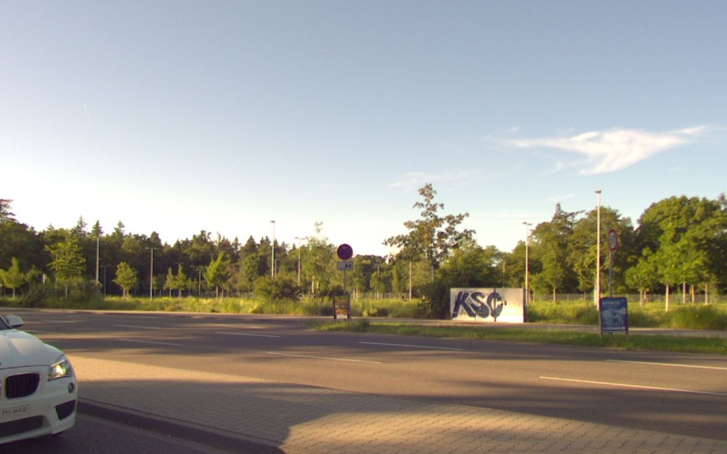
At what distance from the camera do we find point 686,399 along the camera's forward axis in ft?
26.1

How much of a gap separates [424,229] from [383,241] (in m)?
2.13

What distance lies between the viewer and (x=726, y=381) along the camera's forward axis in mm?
9557

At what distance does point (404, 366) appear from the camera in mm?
10950

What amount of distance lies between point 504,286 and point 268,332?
482 inches

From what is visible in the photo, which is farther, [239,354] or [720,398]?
[239,354]

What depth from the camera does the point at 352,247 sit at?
21.9 meters

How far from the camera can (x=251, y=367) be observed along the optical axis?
10.7m

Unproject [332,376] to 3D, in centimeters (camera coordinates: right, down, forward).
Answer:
(-50, 234, 949)

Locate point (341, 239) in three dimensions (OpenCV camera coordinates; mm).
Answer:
(-829, 456, 21776)

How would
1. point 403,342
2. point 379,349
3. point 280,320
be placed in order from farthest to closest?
point 280,320 > point 403,342 > point 379,349

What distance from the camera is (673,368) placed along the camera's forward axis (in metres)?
11.2

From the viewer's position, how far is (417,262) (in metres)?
29.5

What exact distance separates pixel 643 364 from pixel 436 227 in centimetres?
1838

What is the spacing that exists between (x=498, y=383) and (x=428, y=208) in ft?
68.8

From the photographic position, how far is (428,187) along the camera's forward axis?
1164 inches

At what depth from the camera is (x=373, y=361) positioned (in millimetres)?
11920

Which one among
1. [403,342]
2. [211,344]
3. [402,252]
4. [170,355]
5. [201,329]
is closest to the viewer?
[170,355]

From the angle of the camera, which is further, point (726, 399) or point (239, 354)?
point (239, 354)

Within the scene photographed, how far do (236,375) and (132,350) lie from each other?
5.63 m

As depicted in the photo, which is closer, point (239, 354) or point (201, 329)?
point (239, 354)

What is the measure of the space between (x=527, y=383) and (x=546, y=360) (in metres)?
3.58

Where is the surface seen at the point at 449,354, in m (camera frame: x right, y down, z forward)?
(1.85, 2.70, 13.17)
